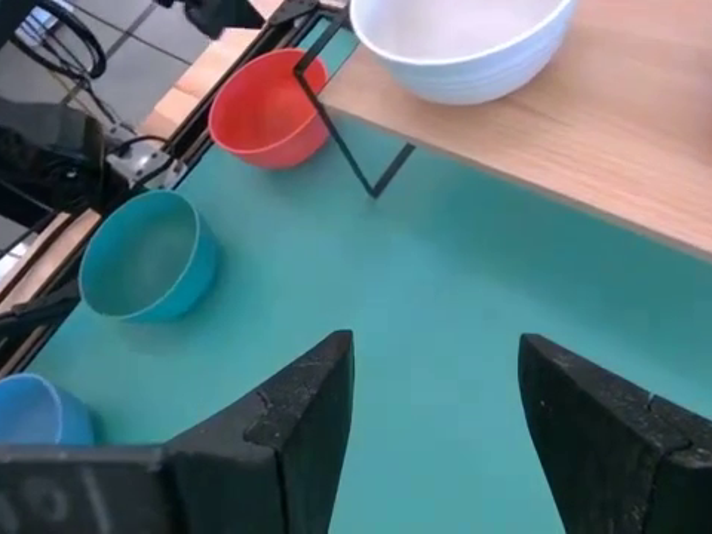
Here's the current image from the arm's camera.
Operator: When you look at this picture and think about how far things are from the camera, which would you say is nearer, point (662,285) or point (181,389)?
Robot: Point (662,285).
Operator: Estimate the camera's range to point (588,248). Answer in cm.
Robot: 42.4 cm.
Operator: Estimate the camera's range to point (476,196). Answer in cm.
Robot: 49.3 cm.
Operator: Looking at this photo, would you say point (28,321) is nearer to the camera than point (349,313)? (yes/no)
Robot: No.
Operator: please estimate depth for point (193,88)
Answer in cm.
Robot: 68.7 cm.
